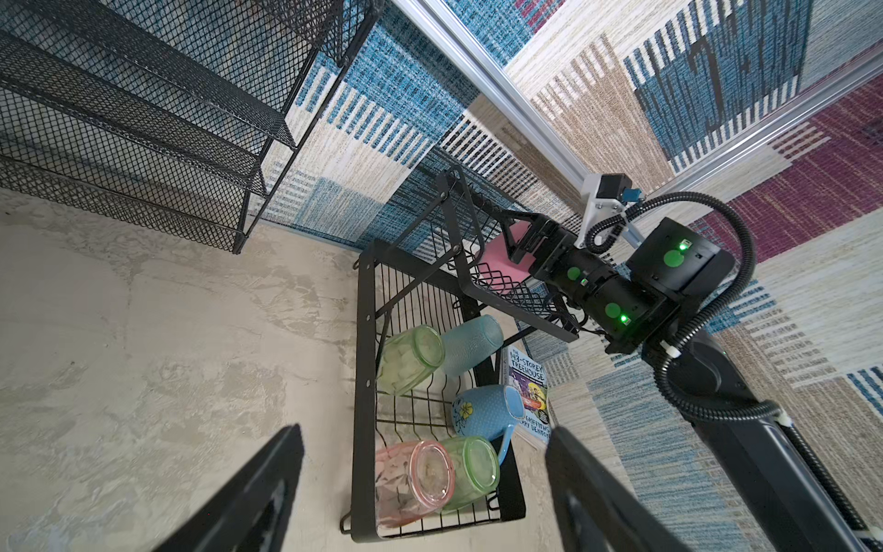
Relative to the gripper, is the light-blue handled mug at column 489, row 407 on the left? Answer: No.
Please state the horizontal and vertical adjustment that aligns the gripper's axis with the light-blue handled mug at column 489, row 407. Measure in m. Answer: 0.100 to the right and 0.323 down
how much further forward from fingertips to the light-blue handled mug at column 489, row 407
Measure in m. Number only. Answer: 0.286
